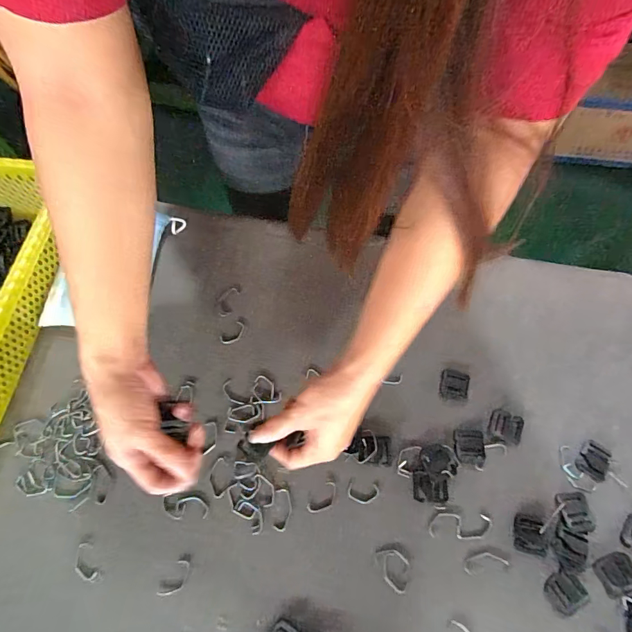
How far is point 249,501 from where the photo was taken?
0.40 m

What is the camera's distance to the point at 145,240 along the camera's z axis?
0.32m

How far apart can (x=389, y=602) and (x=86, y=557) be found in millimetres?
294

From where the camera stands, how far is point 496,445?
0.42 meters

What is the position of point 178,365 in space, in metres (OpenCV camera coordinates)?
(-0.161, 0.057, 0.457)

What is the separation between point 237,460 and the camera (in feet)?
1.36

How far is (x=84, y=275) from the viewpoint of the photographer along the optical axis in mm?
300

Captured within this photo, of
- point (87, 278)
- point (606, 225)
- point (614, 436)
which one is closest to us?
point (87, 278)

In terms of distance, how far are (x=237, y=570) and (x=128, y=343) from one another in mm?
241

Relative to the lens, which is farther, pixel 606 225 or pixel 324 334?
pixel 606 225

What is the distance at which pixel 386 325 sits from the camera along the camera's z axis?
30.3 centimetres

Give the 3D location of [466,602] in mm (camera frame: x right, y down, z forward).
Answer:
(141, 268, 367)

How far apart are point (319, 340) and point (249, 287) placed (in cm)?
11.3

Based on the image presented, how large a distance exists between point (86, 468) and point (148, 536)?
0.319 ft

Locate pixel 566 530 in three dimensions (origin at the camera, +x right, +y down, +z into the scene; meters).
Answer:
(0.245, 0.209, 0.382)

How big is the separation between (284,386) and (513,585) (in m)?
0.29

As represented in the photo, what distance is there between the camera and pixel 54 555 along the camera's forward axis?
1.244ft

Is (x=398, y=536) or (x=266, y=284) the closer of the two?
(x=398, y=536)

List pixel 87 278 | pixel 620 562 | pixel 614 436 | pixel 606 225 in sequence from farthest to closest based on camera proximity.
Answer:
pixel 606 225, pixel 614 436, pixel 620 562, pixel 87 278

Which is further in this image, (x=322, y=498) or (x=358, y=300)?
(x=358, y=300)

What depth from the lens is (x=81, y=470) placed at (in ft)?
1.35

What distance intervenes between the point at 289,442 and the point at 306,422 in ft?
0.13

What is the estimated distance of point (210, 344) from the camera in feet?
1.53
